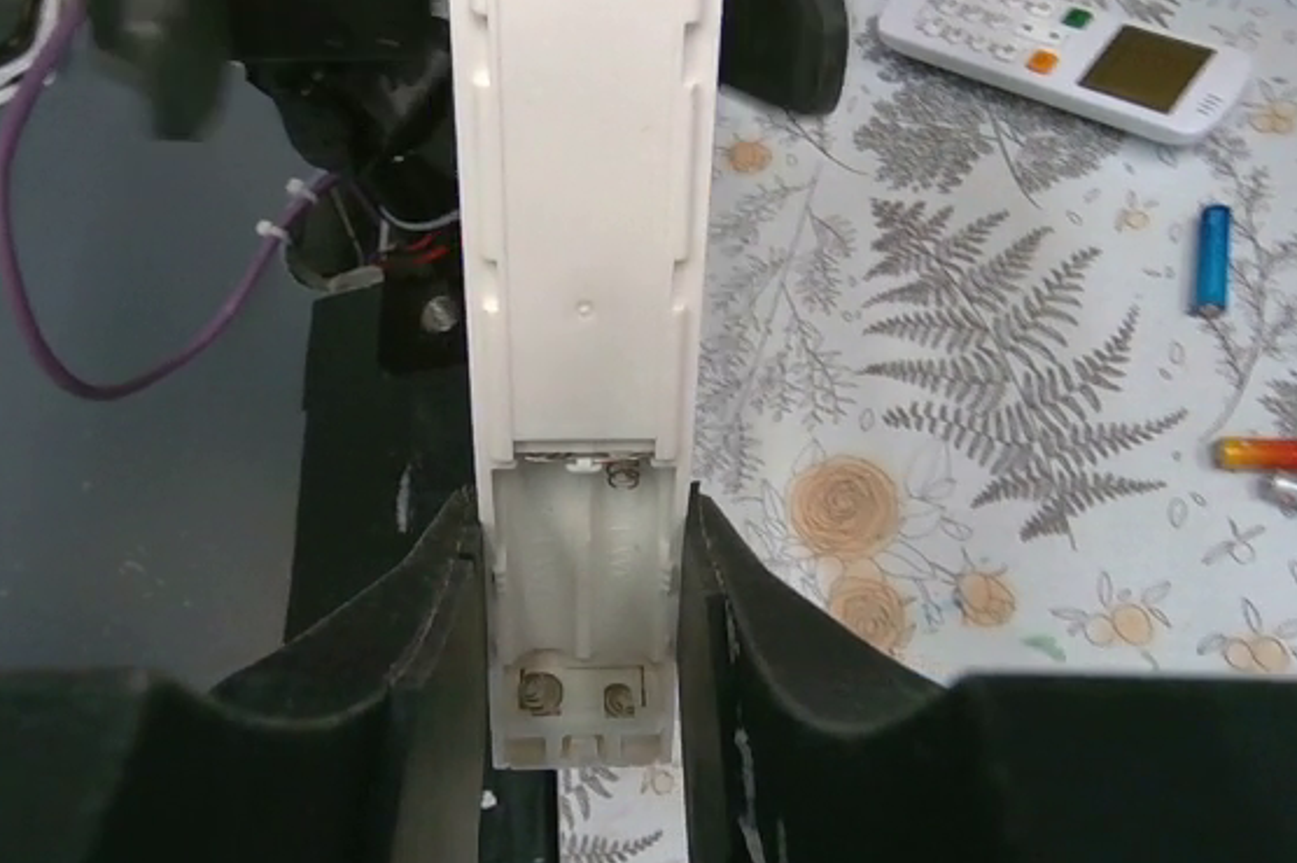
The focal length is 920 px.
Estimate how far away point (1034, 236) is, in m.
0.359
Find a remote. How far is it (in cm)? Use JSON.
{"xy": [1151, 82], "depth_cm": 34.9}
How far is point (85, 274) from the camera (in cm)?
54.9
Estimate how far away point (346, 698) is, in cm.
6.9
